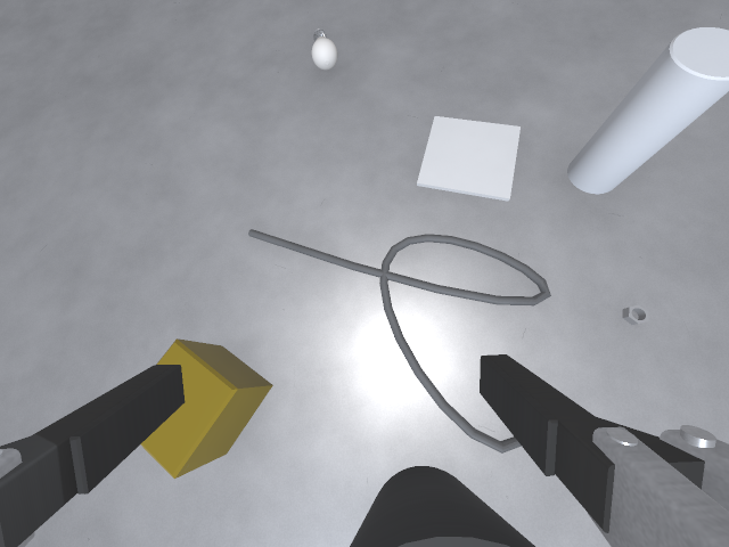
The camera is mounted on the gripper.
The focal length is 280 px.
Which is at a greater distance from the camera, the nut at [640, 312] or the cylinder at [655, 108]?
The nut.

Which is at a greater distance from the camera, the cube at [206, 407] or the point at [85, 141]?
The point at [85, 141].

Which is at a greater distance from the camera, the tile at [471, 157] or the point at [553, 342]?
The tile at [471, 157].

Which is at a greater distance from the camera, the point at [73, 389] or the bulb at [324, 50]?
The bulb at [324, 50].

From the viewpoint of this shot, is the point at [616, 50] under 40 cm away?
Yes.

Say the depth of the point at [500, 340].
166 mm.

